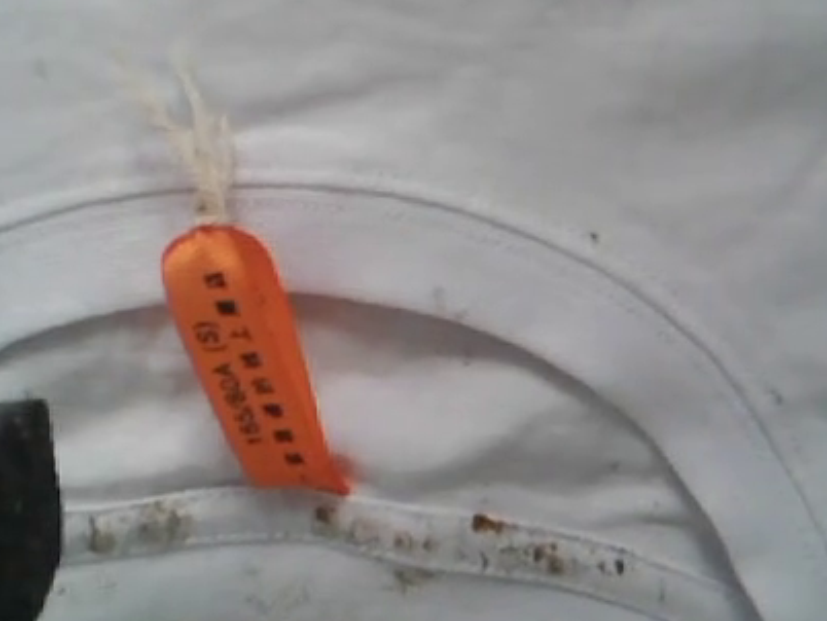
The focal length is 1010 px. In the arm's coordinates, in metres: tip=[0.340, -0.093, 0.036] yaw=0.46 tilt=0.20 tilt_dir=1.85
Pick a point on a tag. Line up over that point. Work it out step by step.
Tag: pixel (231, 307)
Where the gripper would land: (451, 350)
Gap right in the picture ≈ -0.034 m
Gap up in the picture ≈ 0.011 m
Picture right, in the arm's axes = (cos(yaw), sin(yaw)) = (cos(0.46), sin(0.46)) = (0.896, 0.444)
Picture up, in the arm's axes = (-sin(yaw), cos(yaw)) = (-0.444, 0.896)
Move = gap right × picture right + gap up × picture up = -0.034 × (0.896, 0.444) + 0.011 × (-0.444, 0.896) = (-0.035, -0.005) m
Target = tip + move = (0.340, -0.093) + (-0.035, -0.005) = (0.305, -0.098) m
Length of the move = √((-0.035)² + (-0.005)²) = 0.035 m
Lined up already (within 0.02 m)? 0.035 ≥ 0.02, so no
